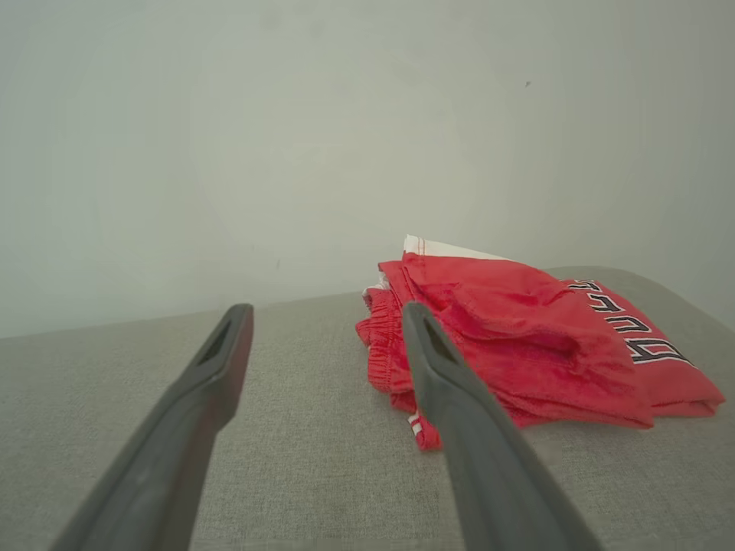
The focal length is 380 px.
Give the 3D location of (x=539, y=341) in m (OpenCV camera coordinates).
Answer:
(0.100, 0.038, 0.228)

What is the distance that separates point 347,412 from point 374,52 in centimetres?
40.8

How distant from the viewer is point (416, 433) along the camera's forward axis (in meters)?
0.233

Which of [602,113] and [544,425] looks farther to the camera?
[602,113]

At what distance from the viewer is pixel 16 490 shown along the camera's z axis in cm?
22.1

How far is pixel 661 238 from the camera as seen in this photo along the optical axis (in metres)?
0.554

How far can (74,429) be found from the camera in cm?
26.4

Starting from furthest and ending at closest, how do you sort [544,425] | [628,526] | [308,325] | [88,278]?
[88,278] > [308,325] > [544,425] > [628,526]

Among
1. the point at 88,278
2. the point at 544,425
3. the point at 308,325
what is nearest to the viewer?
the point at 544,425

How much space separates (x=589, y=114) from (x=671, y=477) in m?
0.431

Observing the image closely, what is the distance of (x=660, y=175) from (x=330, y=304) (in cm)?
47.1

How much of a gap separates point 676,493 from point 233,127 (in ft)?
1.742

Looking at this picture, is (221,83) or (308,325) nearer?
(308,325)

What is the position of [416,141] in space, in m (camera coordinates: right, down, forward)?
(0.063, -0.173, 0.493)

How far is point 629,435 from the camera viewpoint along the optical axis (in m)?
0.230

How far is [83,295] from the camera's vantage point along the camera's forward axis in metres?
0.572

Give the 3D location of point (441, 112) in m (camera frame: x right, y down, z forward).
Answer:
(0.092, -0.205, 0.479)

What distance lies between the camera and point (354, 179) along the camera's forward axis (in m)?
0.511

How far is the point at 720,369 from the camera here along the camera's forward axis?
280 mm

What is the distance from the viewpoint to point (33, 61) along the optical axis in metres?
0.435

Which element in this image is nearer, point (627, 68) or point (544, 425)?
point (544, 425)

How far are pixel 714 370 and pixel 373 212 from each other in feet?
1.255

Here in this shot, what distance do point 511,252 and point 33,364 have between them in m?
0.598
